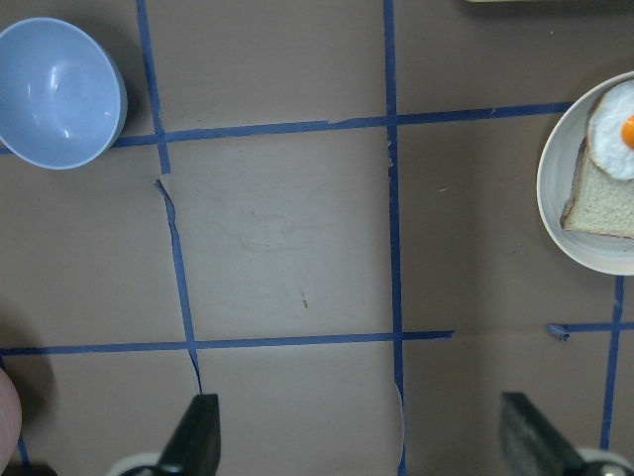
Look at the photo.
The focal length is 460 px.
Compute the displacement from the fingertips to the bread in the end-effector frame. Give it in centimetres. Reply in plain English.
Estimate: 26.3 cm to the right, 5.7 cm up and 30.4 cm forward.
